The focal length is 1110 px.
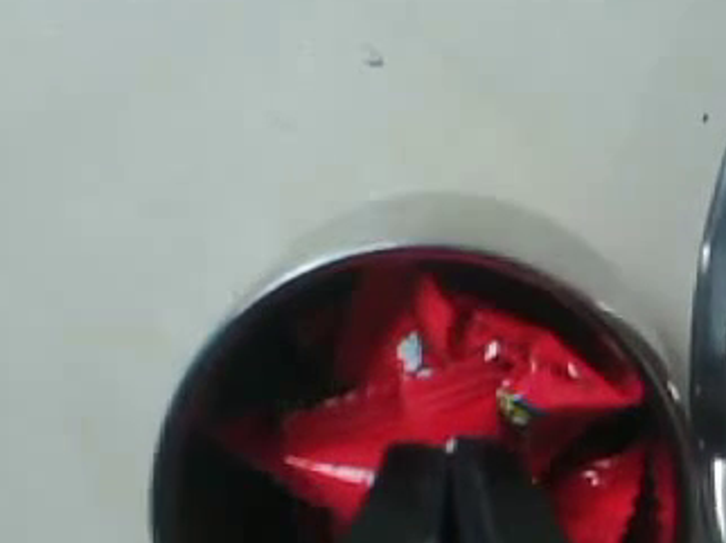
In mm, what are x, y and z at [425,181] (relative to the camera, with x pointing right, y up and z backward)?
(12, 17, -212)

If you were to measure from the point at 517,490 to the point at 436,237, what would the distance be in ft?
0.369

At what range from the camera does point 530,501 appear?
101 mm

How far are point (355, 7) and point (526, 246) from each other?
0.184 feet

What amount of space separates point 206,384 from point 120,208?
0.282 feet

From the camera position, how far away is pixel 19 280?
0.225m

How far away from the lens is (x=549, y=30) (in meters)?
0.206

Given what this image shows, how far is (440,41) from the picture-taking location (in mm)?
209

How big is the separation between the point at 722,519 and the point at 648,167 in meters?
0.067

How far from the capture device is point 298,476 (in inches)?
5.95

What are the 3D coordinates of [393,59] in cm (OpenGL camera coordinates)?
(0.6, 4.0, -21.1)

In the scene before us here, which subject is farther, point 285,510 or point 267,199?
point 267,199

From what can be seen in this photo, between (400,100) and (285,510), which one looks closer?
(285,510)

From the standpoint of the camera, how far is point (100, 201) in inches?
8.70

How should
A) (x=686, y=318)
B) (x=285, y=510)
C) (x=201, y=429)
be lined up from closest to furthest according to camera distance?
(x=201, y=429) → (x=285, y=510) → (x=686, y=318)

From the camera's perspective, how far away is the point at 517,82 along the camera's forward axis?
20.8 centimetres

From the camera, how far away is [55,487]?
8.98 inches

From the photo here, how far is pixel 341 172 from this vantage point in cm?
21.4

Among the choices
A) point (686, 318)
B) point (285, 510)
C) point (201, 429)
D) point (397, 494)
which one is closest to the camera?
point (397, 494)

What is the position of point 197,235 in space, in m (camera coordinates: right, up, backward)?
(-0.032, 0.007, -0.219)

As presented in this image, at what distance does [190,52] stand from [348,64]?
30 mm

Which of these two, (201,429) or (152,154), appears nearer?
(201,429)

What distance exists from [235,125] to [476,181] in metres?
0.048
